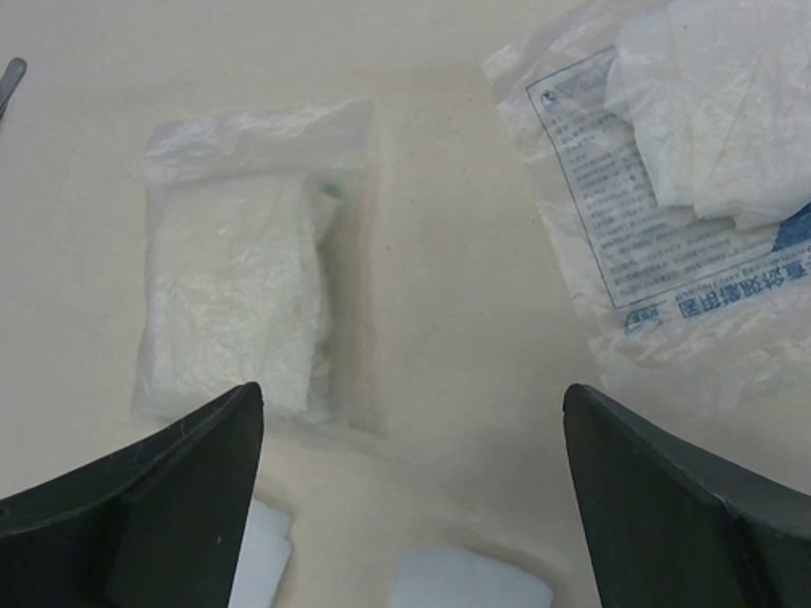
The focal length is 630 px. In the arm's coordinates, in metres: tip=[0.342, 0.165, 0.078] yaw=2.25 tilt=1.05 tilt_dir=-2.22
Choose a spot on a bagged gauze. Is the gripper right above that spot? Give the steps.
Bagged gauze: at (752, 85)
Where the gripper would land: (486, 401)
Offset right in the image ≈ 0.081 m
Offset up in the image ≈ 0.085 m
Image right, in the arm's axes = (cos(yaw), sin(yaw)) = (cos(2.25), sin(2.25)) = (-0.628, 0.778)
Image up, in the arm's axes = (-sin(yaw), cos(yaw)) = (-0.778, -0.628)
Move = offset right · image right + offset up · image up = 0.081 · (-0.628, 0.778) + 0.085 · (-0.778, -0.628) = (-0.117, 0.010) m
Target = tip + move = (0.342, 0.165) + (-0.117, 0.010) = (0.225, 0.175) m
Distance to move = √((-0.117)² + 0.010²) = 0.117 m
Lined up (within 0.02 m)? 0.117 ≥ 0.02, so no
